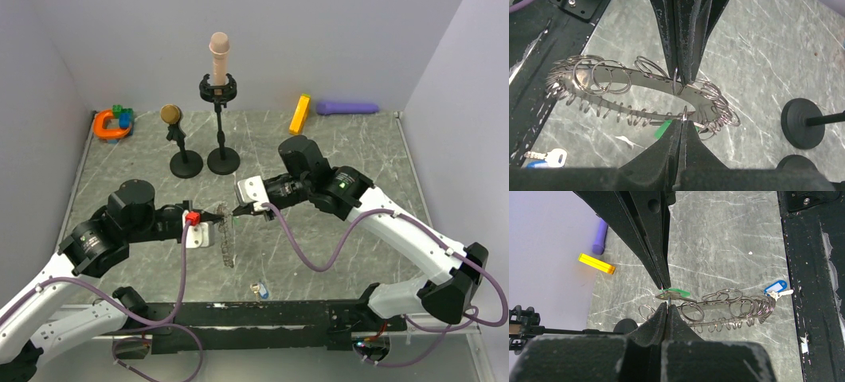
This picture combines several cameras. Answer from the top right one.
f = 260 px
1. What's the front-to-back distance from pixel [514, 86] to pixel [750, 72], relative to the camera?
Pixel [750, 72] is more remote from the camera than pixel [514, 86] by 14cm.
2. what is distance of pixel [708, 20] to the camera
Pixel [708, 20] lies at roughly 13cm from the camera.
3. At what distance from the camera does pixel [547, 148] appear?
In this image, the depth of pixel [547, 148] is roughly 38cm.
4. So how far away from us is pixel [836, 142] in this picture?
Relative to the camera, pixel [836, 142] sits at a depth of 56cm.
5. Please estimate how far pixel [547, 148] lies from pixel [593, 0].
A string stretched from pixel [547, 148] to pixel [593, 0] would measure 25cm.
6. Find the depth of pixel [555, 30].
Pixel [555, 30] has a depth from the camera of 41cm.
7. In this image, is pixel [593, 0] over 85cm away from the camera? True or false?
false
